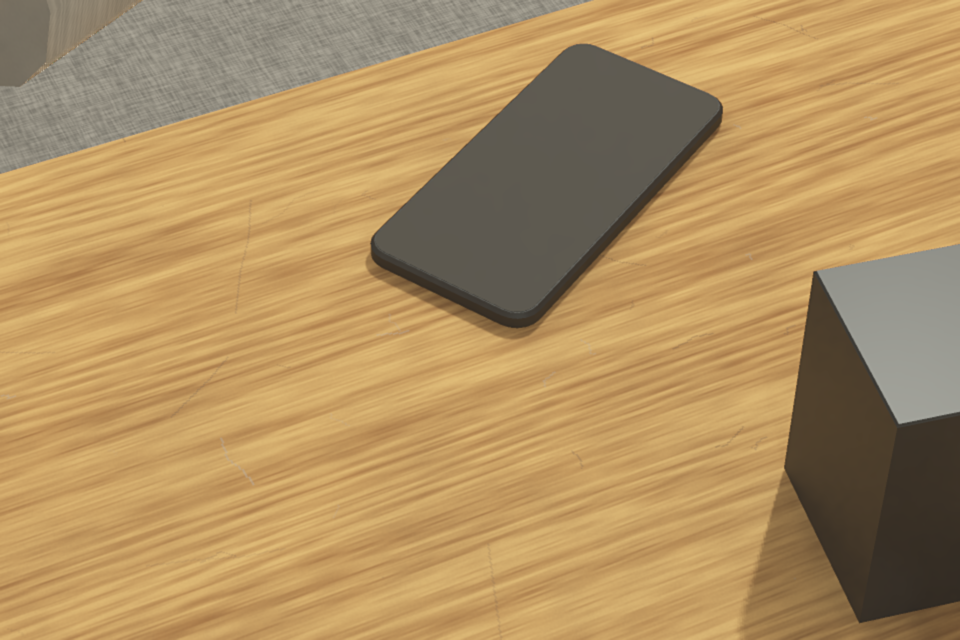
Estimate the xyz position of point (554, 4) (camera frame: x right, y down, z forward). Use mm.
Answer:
(61, -258, 2041)

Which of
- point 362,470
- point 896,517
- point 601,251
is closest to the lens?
point 896,517

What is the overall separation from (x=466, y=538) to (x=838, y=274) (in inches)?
6.19

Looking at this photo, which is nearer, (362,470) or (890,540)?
(890,540)

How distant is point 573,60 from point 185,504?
274 mm

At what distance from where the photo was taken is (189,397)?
2.953 ft

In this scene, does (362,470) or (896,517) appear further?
(362,470)

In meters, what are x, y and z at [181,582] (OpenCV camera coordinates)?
(-0.100, 0.088, 0.840)

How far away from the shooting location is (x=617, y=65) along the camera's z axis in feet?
3.362

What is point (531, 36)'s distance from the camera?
1.051 meters

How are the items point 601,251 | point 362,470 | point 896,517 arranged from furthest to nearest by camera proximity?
1. point 601,251
2. point 362,470
3. point 896,517

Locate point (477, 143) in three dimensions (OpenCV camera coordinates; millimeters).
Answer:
(-1, -70, 989)

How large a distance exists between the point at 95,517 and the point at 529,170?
0.230 m

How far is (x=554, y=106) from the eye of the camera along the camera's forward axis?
1006mm

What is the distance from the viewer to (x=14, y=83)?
0.516 meters

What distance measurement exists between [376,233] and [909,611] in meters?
0.254

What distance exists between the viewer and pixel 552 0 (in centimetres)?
204.5

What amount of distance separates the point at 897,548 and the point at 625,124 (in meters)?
0.257

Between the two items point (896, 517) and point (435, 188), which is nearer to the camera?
point (896, 517)

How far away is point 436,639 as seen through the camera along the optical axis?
824 mm

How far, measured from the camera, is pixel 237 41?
2001 mm

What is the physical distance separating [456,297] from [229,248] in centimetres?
9.2

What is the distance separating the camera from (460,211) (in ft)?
3.151
